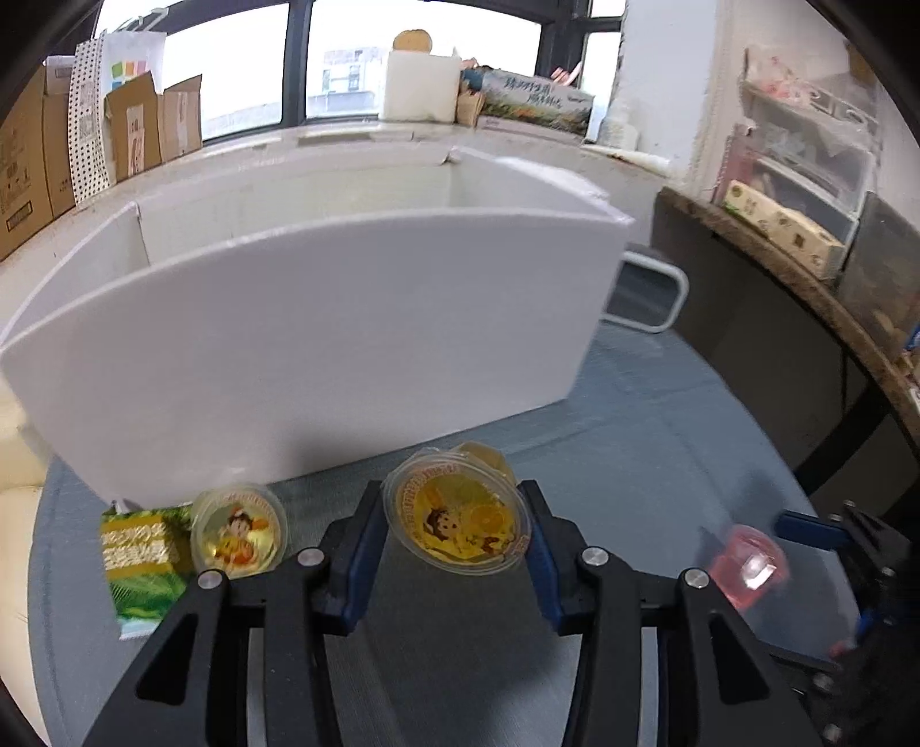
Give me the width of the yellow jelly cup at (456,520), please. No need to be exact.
approx. 4 centimetres

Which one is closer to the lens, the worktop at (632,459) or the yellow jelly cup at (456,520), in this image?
the yellow jelly cup

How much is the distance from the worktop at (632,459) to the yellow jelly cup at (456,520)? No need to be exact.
approx. 14 centimetres

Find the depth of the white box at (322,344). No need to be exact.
approx. 11 centimetres

